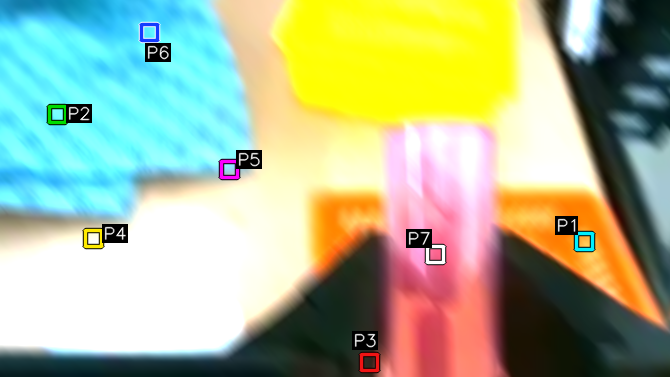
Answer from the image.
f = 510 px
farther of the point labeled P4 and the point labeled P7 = the point labeled P4
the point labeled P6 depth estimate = 31.4 centimetres
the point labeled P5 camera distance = 33.2 centimetres
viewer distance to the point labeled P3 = 7.7 centimetres
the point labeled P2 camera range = 30.3 centimetres
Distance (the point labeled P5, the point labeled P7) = 26.0 centimetres
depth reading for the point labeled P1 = 25.9 centimetres
